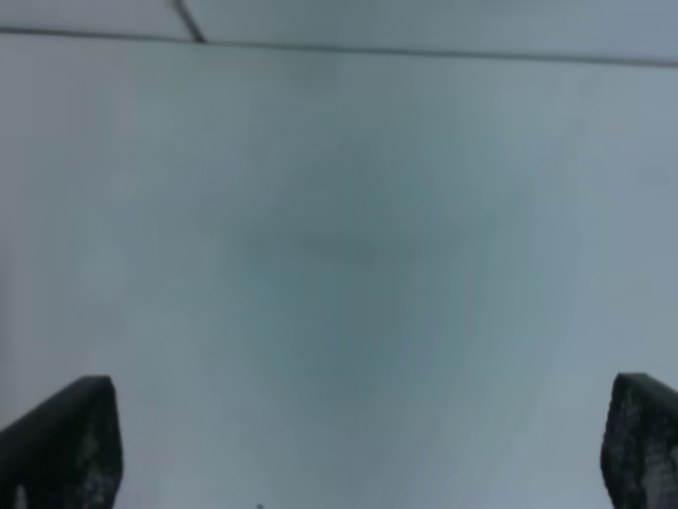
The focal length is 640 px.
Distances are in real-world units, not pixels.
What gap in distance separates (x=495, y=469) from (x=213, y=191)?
19.5 cm

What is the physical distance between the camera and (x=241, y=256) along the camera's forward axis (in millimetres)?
323

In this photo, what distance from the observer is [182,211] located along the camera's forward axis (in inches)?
12.79

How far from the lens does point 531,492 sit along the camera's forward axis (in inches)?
12.42

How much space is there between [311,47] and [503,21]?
0.095 meters

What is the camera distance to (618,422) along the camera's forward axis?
0.110m

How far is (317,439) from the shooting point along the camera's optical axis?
0.318 m

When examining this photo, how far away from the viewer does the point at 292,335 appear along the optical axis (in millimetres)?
321

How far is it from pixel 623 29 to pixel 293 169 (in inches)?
6.43

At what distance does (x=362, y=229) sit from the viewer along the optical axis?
0.322m

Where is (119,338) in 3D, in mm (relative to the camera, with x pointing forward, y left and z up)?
(323, 110, -41)

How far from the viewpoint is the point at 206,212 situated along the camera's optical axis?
12.78 inches

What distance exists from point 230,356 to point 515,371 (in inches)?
5.54

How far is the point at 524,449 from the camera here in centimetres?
31.6

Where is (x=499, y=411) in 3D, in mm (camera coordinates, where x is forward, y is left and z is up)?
(317, -77, -77)

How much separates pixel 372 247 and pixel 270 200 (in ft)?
0.184

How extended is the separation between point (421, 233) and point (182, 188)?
4.79 inches

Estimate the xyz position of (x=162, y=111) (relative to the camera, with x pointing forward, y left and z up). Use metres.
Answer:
(0.327, 0.090, 0.072)
